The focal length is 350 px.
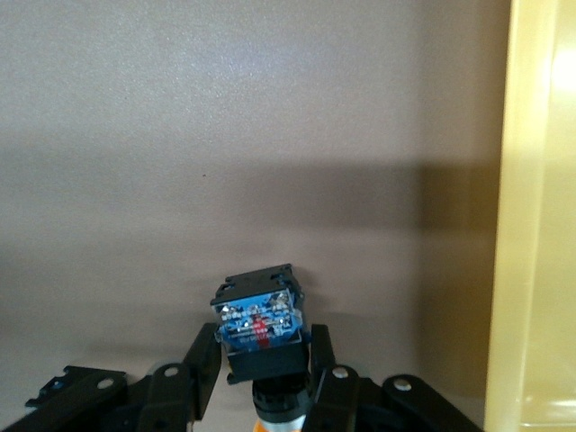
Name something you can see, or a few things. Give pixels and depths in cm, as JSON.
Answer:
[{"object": "blue relay", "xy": [259, 324], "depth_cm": 14.2}]

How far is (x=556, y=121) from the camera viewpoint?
0.456ft

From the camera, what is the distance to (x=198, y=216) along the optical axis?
0.160 m

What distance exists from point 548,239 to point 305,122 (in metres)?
0.118

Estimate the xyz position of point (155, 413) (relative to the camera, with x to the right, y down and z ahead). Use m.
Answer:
(-0.035, 0.051, 0.091)

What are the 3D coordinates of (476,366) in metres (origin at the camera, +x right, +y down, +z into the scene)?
(0.092, 0.074, 0.170)

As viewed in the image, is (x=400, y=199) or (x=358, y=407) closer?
(x=358, y=407)

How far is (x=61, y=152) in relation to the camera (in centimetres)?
15.6

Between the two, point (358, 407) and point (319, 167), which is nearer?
point (358, 407)

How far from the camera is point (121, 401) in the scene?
10.6 centimetres

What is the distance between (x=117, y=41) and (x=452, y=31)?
0.135m

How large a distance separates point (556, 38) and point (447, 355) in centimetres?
14.3

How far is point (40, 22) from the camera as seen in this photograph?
14.3 cm

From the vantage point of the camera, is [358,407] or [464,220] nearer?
[358,407]

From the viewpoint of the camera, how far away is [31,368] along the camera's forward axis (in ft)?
0.606

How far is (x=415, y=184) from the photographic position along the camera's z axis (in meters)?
0.151

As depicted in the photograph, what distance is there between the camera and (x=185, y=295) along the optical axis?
6.70 inches

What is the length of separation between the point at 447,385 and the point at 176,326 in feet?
0.458
